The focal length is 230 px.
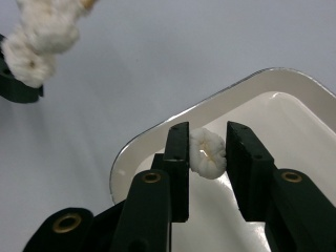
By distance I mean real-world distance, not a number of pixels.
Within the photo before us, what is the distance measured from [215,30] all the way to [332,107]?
0.126 meters

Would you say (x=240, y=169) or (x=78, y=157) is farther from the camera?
(x=78, y=157)

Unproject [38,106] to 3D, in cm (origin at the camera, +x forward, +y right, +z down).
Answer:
(20.0, -10.7, -1.6)

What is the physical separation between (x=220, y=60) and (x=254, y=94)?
0.048 metres

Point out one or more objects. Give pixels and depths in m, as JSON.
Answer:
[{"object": "shallow white tray", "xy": [304, 111], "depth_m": 0.152}]

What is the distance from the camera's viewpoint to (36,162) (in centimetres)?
17.1

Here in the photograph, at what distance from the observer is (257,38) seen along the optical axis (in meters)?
0.199

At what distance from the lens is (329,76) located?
0.166 metres

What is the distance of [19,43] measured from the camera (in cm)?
9.9

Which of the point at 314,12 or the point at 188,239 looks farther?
the point at 314,12

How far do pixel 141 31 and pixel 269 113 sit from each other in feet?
0.488

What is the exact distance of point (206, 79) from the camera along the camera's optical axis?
0.606 feet

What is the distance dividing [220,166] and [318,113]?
0.100m

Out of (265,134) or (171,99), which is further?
(171,99)

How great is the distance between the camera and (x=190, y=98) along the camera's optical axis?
0.177 meters

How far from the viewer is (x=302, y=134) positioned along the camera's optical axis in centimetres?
14.4

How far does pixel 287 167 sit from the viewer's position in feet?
0.443

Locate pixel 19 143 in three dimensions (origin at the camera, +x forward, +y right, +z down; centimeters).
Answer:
(18.3, -11.2, 1.3)
